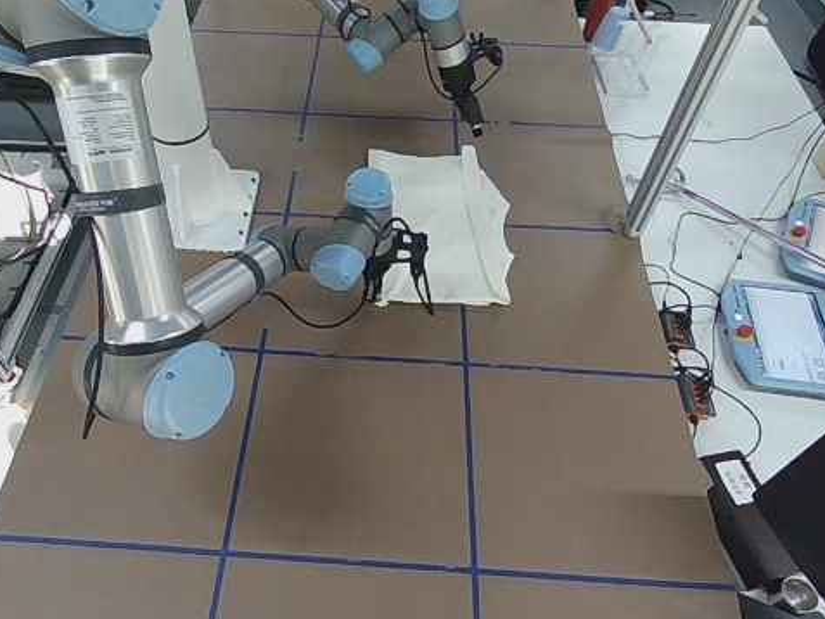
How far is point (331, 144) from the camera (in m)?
1.629
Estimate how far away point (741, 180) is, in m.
1.712
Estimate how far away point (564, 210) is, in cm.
149.2
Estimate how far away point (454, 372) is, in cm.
122.4
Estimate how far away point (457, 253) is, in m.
1.395
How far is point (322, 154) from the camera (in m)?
1.606
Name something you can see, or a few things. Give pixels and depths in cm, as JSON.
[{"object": "white grabber stick tool", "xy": [677, 180], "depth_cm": 166.6}, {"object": "clear acrylic rack", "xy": [625, 70], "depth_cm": 197.5}, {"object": "blue plastic cup", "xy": [606, 37], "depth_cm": 197.0}]
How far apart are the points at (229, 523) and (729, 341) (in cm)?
111.3
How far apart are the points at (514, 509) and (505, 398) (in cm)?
22.1
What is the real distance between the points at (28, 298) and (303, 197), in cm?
129.3
